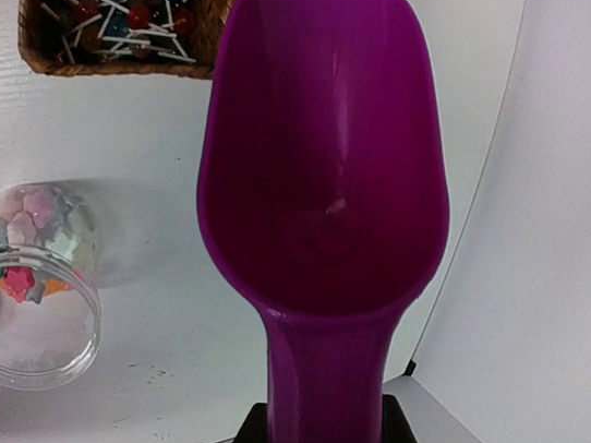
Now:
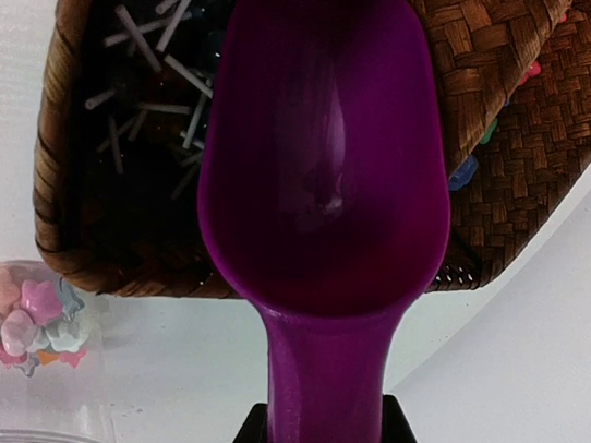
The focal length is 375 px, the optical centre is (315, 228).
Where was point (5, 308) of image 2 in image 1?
[10, 215]
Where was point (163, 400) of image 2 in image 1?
[181, 352]
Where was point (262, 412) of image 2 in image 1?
on the gripper
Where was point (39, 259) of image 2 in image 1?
[36, 177]
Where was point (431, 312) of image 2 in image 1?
hidden
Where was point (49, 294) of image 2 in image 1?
[45, 200]
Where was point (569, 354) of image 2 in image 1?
[570, 206]
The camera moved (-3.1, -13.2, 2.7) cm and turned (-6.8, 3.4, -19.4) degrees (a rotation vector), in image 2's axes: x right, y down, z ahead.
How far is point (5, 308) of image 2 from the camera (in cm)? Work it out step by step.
Same point in image 1: (10, 215)
Lens distortion: too large to triangulate
Depth by eye ≈ 13.7 cm
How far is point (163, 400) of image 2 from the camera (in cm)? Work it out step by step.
Same point in image 1: (181, 352)
Lens distortion: too large to triangulate
Depth by eye ≈ 30.0 cm
